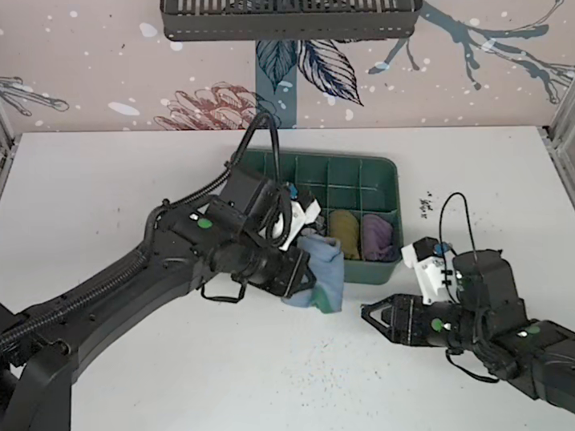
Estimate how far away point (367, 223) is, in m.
0.99
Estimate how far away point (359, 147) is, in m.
1.22
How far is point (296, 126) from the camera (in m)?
1.25
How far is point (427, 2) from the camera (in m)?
1.04
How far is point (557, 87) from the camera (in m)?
1.19
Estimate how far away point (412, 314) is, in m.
0.76
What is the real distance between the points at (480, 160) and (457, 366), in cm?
56.3
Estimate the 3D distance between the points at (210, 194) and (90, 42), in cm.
57.1
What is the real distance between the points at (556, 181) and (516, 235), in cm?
17.6
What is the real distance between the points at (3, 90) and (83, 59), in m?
0.19
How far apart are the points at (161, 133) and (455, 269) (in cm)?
73.4
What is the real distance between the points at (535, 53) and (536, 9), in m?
0.10
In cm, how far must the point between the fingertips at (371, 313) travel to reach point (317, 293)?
11.0
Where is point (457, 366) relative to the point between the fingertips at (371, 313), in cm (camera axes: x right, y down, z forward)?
8.8, 4.4, -10.9
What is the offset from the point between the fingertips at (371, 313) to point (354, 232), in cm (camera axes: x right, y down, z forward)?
-0.2, -10.9, 13.2
